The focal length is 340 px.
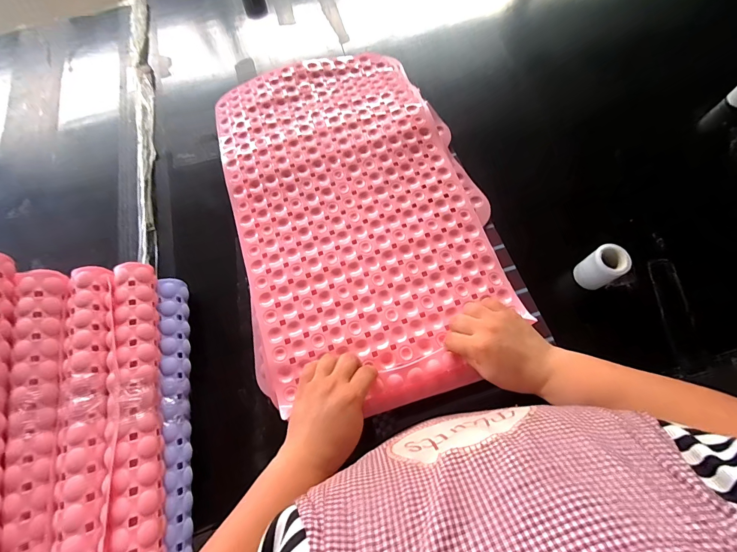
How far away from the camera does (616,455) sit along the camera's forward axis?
219mm

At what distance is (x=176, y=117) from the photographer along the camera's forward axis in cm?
70.1

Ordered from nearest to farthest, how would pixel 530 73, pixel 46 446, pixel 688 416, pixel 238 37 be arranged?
pixel 688 416
pixel 46 446
pixel 530 73
pixel 238 37

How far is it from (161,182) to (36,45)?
575 mm

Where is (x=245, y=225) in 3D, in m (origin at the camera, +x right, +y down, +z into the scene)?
(-0.197, -0.081, 0.553)

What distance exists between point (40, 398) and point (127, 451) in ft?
0.426

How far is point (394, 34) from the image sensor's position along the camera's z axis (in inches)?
30.90

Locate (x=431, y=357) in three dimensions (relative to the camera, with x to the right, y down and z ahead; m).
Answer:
(0.085, 0.110, 0.463)

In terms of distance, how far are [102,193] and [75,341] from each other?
1.148ft

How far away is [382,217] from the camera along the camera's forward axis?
545 millimetres

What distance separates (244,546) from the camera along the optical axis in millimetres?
285

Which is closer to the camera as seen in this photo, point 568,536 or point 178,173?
point 568,536

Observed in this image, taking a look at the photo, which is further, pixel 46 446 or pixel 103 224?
pixel 103 224

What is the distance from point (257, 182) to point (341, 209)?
0.499 feet

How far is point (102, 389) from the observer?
0.417 m

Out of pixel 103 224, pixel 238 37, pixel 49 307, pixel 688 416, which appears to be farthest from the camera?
pixel 238 37

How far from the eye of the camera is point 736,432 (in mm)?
293

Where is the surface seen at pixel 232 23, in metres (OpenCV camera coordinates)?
(-0.327, -0.609, 0.828)

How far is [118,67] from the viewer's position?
79.4cm

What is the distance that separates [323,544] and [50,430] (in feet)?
1.277

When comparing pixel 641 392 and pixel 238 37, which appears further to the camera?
pixel 238 37

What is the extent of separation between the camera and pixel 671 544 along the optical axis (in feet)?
0.546

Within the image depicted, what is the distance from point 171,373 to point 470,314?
1.321 ft
